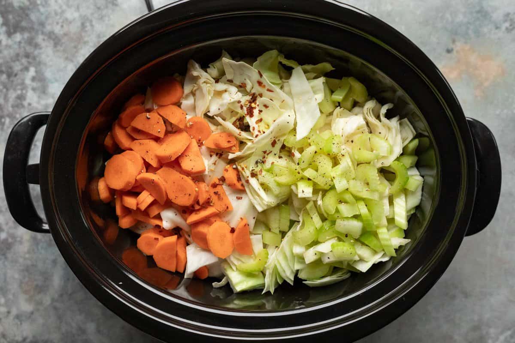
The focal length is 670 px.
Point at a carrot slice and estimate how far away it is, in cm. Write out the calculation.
Pixel: (178, 186)
Edge pixels: (161, 168), (193, 203)
Apparent span = sqrt((193 - 161)^2 + (203 - 168)^2) = 47 px
Actual span: about 3.9 cm
Depth = focal length * actual span / apparent span = 670 * 3.9 / 47 = 55.6 cm
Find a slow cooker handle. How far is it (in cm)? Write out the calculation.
Pixel: (484, 176)
Edge pixels: (484, 227), (485, 125)
Apparent span = sqrt((485 - 484)^2 + (227 - 125)^2) = 102 px
Actual span: about 8.2 cm
Depth = focal length * actual span / apparent span = 670 * 8.2 / 102 = 53.9 cm
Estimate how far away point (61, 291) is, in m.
0.627
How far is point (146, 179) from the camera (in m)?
0.546
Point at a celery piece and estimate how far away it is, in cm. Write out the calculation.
Pixel: (399, 177)
Edge pixels: (397, 193), (400, 162)
Apparent span = sqrt((400 - 397)^2 + (193 - 162)^2) = 31 px
Actual span: about 2.6 cm
Depth = focal length * actual span / apparent span = 670 * 2.6 / 31 = 56.2 cm
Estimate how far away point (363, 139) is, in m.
0.558
